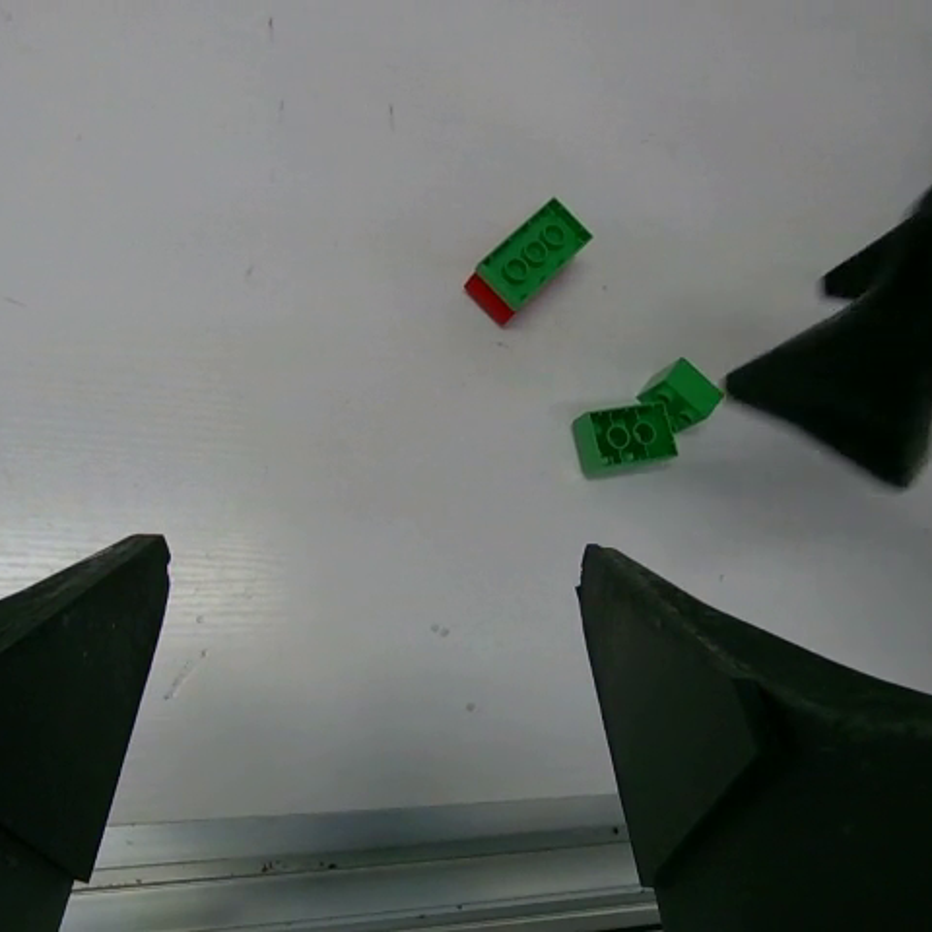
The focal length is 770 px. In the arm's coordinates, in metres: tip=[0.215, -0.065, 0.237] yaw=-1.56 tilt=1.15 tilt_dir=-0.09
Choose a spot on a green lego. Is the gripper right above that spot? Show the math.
Green lego: at (682, 389)
Spot straight below the gripper: (282, 627)
Error right in the image ≈ 0.202 m
Error up in the image ≈ 0.128 m
Image right, in the arm's axes = (cos(yaw), sin(yaw)) = (cos(-1.56), sin(-1.56)) = (0.011, -1.000)
Image up, in the arm's axes = (-sin(yaw), cos(yaw)) = (1.000, 0.011)
Move = error right × image right + error up × image up = 0.202 × (0.011, -1.000) + 0.128 × (1.000, 0.011) = (0.130, -0.201) m
Goal = tip + move = (0.215, -0.065) + (0.130, -0.201) = (0.345, -0.266) m
Distance to move = √(0.130² + (-0.201)²) = 0.239 m
Lined up (within 0.02 m)? 0.239 ≥ 0.02, so no
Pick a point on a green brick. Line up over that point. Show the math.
Green brick: at (527, 261)
Spot straight below the gripper: (282, 627)
Error right in the image ≈ 0.117 m
Error up in the image ≈ 0.194 m
Image right, in the arm's axes = (cos(yaw), sin(yaw)) = (cos(-1.56), sin(-1.56)) = (0.011, -1.000)
Image up, in the arm's axes = (-sin(yaw), cos(yaw)) = (1.000, 0.011)
Move = error right × image right + error up × image up = 0.117 × (0.011, -1.000) + 0.194 × (1.000, 0.011) = (0.195, -0.115) m
Goal = tip + move = (0.215, -0.065) + (0.195, -0.115) = (0.410, -0.180) m
Distance to move = √(0.195² + (-0.115)²) = 0.226 m
Lined up already (within 0.02 m)? 0.226 ≥ 0.02, so no
